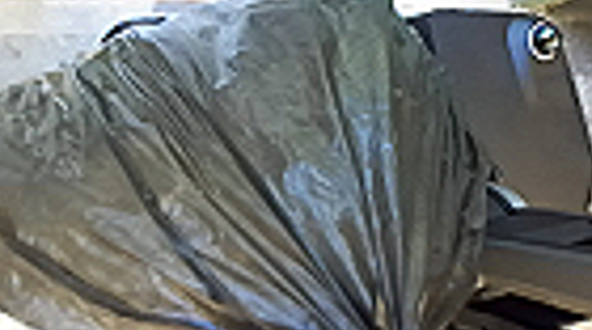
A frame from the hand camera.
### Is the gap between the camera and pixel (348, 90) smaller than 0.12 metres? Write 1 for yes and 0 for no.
0

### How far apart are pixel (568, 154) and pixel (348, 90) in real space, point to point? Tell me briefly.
Straight-line distance, pixel (568, 154) to pixel (348, 90): 0.552 metres.

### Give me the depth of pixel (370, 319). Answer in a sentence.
The distance from the camera to pixel (370, 319) is 0.137 metres.

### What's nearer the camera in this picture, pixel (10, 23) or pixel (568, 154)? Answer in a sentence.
Of pixel (10, 23) and pixel (568, 154), the lower depth value goes to pixel (568, 154).

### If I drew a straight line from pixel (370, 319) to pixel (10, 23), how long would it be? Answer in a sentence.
Pixel (370, 319) and pixel (10, 23) are 0.786 metres apart.

